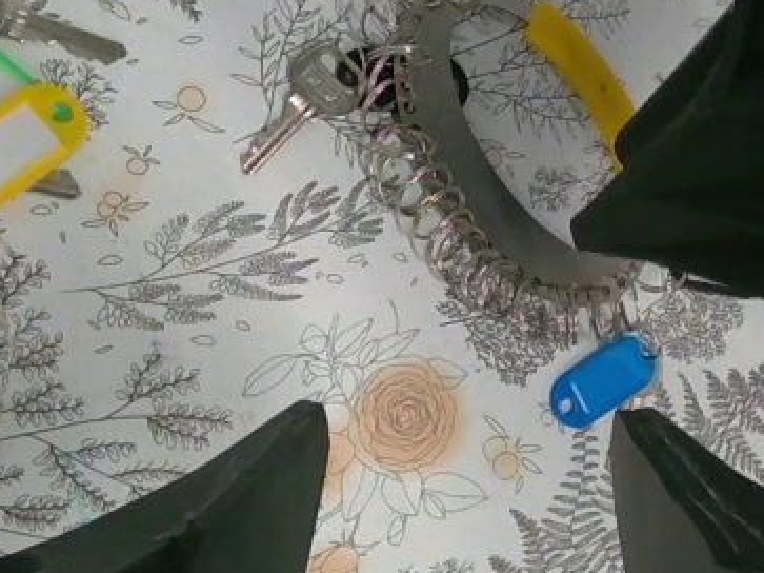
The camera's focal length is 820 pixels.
From the camera's viewpoint, on which side of the blue-tagged key at (617, 371) is the yellow-tagged key at (5, 152) not located: left or right?

Right

With pixel x growing to the right, is the x of the blue-tagged key at (617, 371) minus the x of the yellow-tagged key at (5, 152) negative or positive?

Positive

If detections are sorted by top-left-origin y in descending order, which comes first, the yellow-tagged key at (5, 152) or the blue-tagged key at (617, 371)?

The blue-tagged key

Moving your eyes downward from the top of the picture, which do you hit first: the yellow-tagged key at (5, 152) or the blue-tagged key at (617, 371)?

The yellow-tagged key

